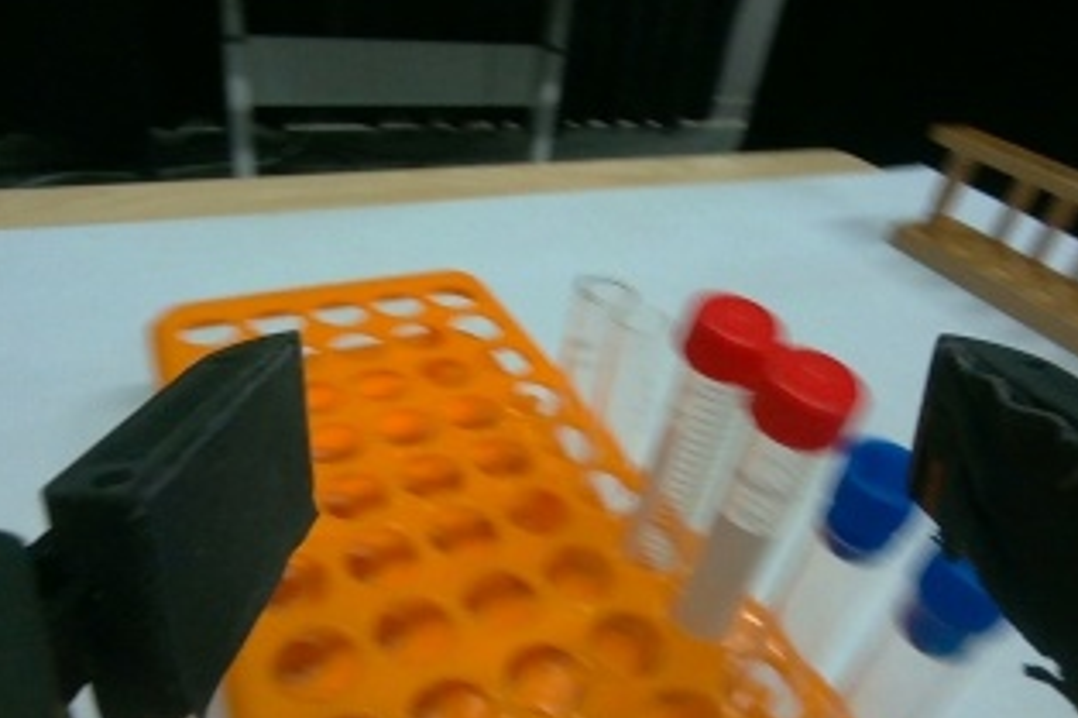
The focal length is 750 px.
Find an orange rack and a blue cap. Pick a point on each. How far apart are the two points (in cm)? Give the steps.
Orange rack: at (468, 633), depth ≈ 17.3 cm
Blue cap: at (866, 513), depth ≈ 13.2 cm
Gap in the image plane ≈ 8.3 cm
Depth gap = 17.3 − 13.2 = 4.1 cm
Straight-line distance = √(gap in the image plane² + depth gap²) = √(8.3² + 4.1²) = 9.3 cm
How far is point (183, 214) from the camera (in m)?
0.450
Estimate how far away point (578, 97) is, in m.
2.502
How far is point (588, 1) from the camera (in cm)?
231.5
